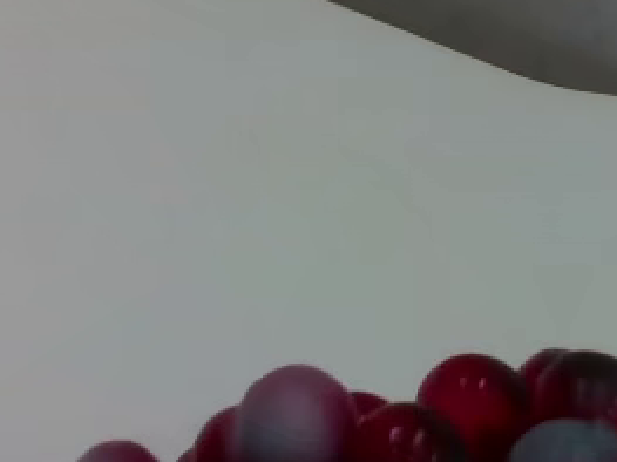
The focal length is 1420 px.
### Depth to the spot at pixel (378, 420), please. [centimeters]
It's 21.4 centimeters away.

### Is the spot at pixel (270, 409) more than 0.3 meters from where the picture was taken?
no

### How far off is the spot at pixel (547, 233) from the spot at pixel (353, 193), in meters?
That's roughly 0.061 meters.

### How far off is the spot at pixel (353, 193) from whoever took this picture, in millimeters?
416 millimeters or so.

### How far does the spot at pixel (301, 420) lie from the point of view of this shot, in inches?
I'd say 8.6 inches.

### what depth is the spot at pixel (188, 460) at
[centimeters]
The spot at pixel (188, 460) sits about 24.8 centimeters away.

